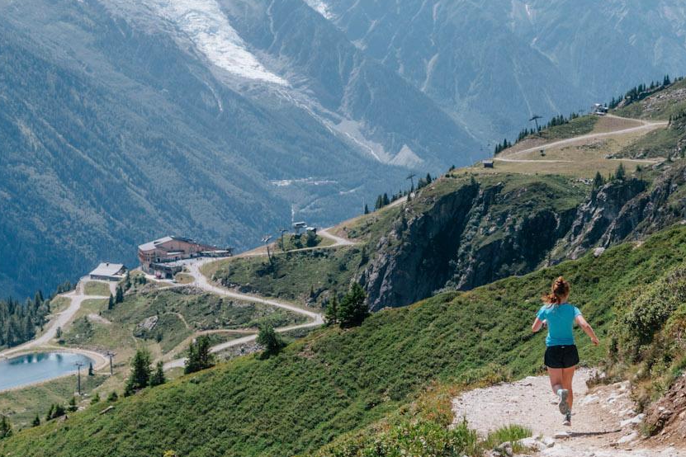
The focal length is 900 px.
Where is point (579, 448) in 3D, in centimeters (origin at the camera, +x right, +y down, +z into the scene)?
(565, 523, 2146)

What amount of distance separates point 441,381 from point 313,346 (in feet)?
65.6

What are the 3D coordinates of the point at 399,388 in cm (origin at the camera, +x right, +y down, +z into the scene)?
(359, 933, 5485)

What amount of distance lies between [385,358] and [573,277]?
44.6 ft

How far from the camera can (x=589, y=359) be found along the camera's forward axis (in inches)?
1370

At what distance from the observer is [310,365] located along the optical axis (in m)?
63.9

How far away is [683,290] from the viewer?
97.6 feet

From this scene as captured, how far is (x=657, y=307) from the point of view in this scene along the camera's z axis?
2915cm

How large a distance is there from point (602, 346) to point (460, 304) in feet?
87.4

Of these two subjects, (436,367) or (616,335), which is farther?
(436,367)

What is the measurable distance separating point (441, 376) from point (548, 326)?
3018 cm

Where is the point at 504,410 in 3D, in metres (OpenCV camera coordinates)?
(5.11, 5.63, 28.39)

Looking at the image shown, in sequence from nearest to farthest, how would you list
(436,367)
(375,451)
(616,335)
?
(375,451)
(616,335)
(436,367)

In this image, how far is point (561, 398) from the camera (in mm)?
23054

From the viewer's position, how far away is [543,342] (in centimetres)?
4777

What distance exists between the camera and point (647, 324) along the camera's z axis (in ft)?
95.1

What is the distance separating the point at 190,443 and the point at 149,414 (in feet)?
23.7

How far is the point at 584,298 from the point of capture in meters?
50.3

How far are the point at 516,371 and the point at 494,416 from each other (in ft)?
50.2

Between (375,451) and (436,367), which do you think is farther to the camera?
(436,367)

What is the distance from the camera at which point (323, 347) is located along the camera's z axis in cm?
6559

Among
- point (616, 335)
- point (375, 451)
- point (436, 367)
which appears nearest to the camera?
point (375, 451)
